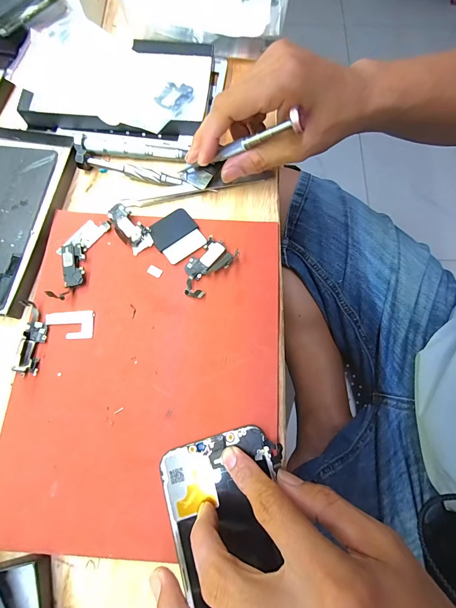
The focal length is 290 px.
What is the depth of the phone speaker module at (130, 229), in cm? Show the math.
Edge pixels: (112, 206), (147, 248)
Actual span ≈ 4.6 cm
Span in pixels = √((147 − 112)² + (248 − 206)²) = 55 px
Depth = focal length × actual span ÷ span in pixels = 290 × 4.6 ÷ 55 = 24.3 cm
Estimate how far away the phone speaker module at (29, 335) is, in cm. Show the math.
Edge pixels: (33, 302), (19, 373)
Actual span ≈ 5.5 cm
Span in pixels = √((33 − 19)² + (373 − 302)²) = 72 px
Depth = focal length × actual span ÷ span in pixels = 290 × 5.5 ÷ 72 = 22.2 cm
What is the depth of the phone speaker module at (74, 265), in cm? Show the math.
Edge pixels: (92, 220), (54, 298)
Actual span ≈ 7.1 cm
Span in pixels = √((92 − 54)² + (298 − 220)²) = 87 px
Depth = focal length × actual span ÷ span in pixels = 290 × 7.1 ÷ 87 = 23.7 cm
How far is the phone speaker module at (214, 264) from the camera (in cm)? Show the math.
Edge pixels: (225, 246), (184, 293)
Actual span ≈ 5.1 cm
Span in pixels = √((225 − 184)² + (293 − 246)²) = 62 px
Depth = focal length × actual span ÷ span in pixels = 290 × 5.1 ÷ 62 = 23.9 cm
